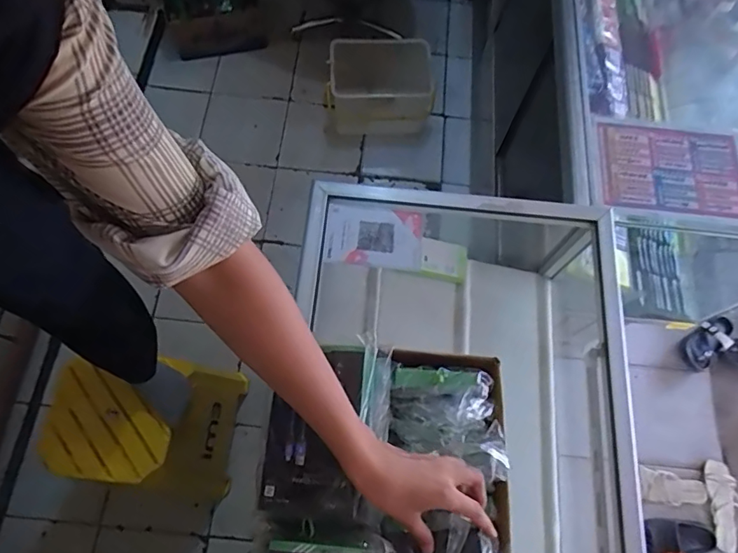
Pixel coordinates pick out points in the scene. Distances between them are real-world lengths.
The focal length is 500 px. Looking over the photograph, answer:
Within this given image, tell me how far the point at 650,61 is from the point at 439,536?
71.17 inches

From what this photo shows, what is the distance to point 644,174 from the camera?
925 millimetres

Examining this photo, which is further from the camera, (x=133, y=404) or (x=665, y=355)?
(x=665, y=355)

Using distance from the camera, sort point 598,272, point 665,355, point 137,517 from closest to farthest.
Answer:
1. point 598,272
2. point 137,517
3. point 665,355

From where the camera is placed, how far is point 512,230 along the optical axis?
1.004m

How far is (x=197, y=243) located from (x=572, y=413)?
4.573 ft

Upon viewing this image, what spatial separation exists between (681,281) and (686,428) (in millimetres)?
482

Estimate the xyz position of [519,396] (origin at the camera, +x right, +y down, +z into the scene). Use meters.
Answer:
(0.294, 0.234, 0.978)

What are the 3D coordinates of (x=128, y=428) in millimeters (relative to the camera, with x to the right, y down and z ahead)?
(-508, 322, 1060)

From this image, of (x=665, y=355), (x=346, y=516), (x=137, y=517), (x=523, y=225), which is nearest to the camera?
(x=346, y=516)

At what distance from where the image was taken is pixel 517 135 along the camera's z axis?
1365 mm

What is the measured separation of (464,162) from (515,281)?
890 mm

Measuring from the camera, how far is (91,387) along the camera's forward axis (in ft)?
3.541

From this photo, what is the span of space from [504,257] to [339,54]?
1.012m

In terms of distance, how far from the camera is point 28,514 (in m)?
1.385

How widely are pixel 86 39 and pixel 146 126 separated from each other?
2.03 inches

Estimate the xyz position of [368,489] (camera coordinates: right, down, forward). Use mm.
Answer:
(0, 178, 419)

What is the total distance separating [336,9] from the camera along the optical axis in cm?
188.9

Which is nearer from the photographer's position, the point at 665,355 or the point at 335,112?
the point at 665,355

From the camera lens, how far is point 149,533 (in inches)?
54.66

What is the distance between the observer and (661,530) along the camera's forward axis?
138.0cm

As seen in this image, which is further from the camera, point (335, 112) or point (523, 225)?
point (335, 112)

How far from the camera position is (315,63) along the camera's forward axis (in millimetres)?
1898
